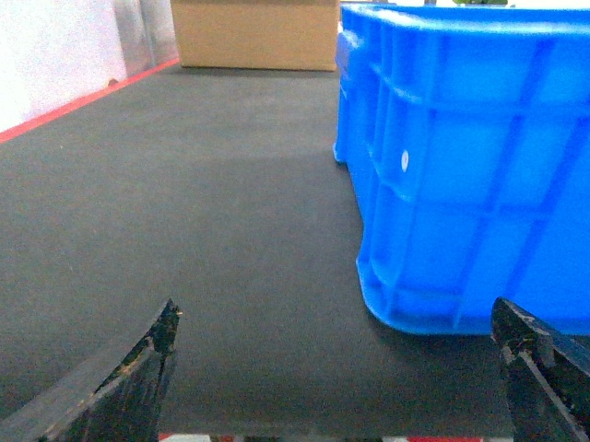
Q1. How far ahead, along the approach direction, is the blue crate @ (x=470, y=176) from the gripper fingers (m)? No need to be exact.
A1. 0.09

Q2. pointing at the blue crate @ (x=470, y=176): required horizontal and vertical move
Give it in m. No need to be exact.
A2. right by 0.07 and up by 0.00

